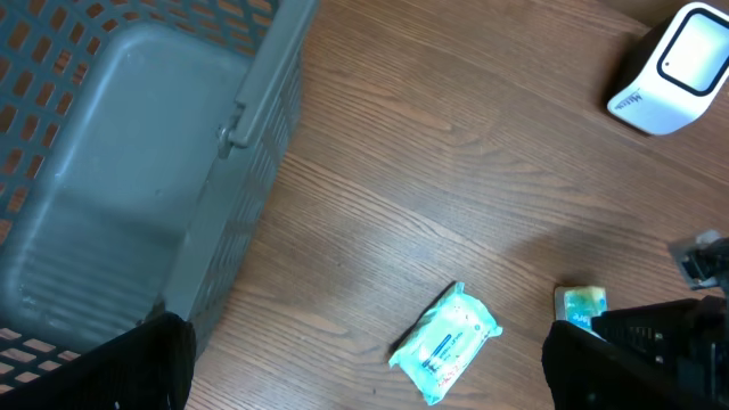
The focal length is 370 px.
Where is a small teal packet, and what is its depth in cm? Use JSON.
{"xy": [436, 352], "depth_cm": 41.8}
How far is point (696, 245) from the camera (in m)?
0.298
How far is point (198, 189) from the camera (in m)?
0.429
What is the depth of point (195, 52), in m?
0.448
